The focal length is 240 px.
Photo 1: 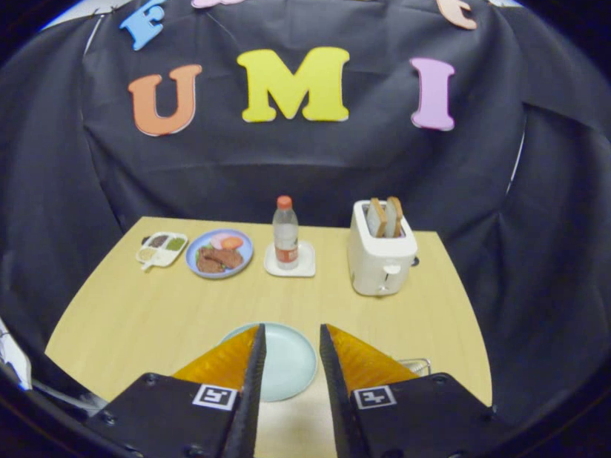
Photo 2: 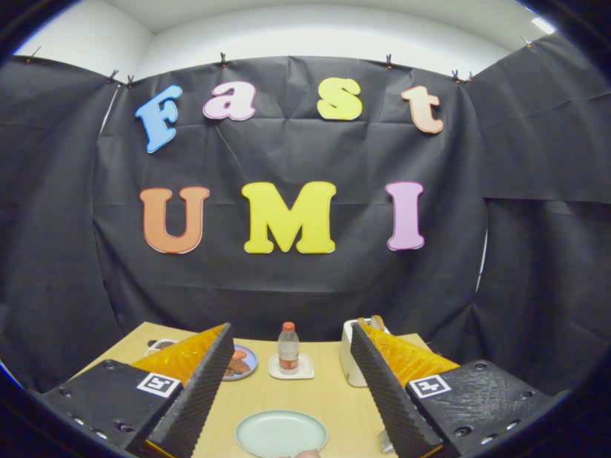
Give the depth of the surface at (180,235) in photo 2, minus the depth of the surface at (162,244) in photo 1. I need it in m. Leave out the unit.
0.192
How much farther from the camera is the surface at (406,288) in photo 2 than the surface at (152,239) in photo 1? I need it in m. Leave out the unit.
0.226
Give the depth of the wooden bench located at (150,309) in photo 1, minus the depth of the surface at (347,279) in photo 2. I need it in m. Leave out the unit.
-0.416
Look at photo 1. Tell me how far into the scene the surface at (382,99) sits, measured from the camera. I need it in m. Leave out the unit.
0.621
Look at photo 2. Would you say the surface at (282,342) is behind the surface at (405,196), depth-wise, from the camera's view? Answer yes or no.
No
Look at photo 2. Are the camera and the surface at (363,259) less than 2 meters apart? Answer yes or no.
Yes
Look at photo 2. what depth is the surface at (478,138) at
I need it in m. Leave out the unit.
0.816
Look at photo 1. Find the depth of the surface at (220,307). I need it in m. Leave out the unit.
0.521
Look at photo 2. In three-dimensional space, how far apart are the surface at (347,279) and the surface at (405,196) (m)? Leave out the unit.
0.443
